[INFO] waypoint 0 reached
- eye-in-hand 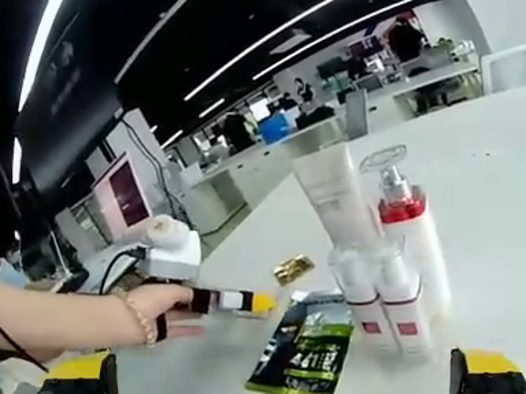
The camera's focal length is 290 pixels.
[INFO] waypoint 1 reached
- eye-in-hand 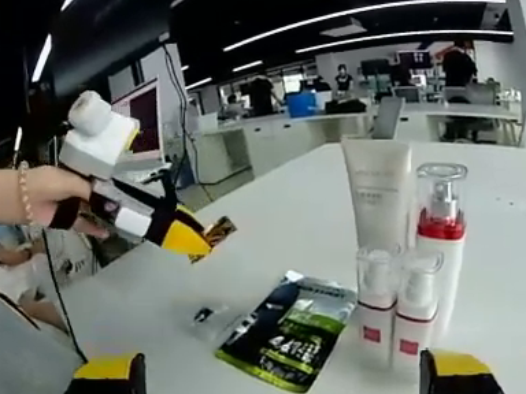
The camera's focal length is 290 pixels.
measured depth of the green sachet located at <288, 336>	0.28 m
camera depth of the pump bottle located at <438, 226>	0.18 m
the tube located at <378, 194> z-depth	0.22 m
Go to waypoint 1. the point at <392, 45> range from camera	5.01 m
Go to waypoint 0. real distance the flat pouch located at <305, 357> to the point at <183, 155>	5.51 m
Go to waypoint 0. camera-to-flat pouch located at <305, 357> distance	0.28 m
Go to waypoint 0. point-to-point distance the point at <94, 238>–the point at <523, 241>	5.95 m
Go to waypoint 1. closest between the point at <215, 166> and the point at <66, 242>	the point at <66, 242>
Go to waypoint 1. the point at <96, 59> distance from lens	0.67 m
